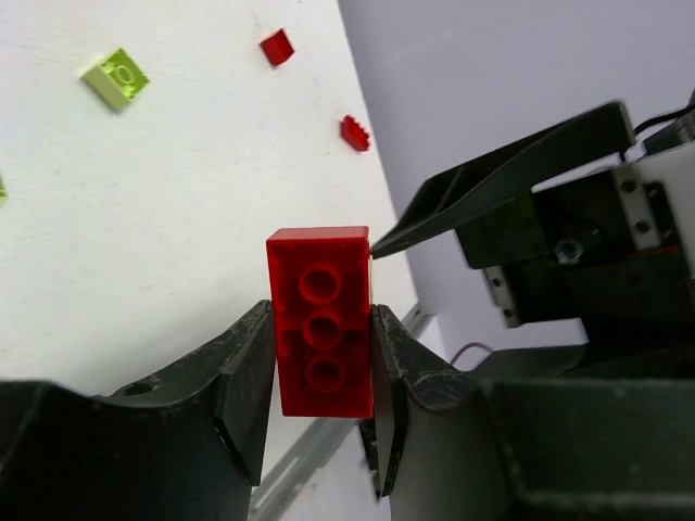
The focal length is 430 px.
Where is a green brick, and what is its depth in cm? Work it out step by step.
Position in the image: (116, 78)
Edge pixels: (100, 95), (134, 63)
Apparent size = √((134 - 100)² + (95 - 63)²) = 47 px
True size ≈ 3.7 cm
Depth = focal length · true size / apparent size = 430 · 3.7 / 47 = 33.9 cm
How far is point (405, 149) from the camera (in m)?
0.814
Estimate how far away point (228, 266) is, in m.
0.410
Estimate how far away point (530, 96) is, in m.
0.706
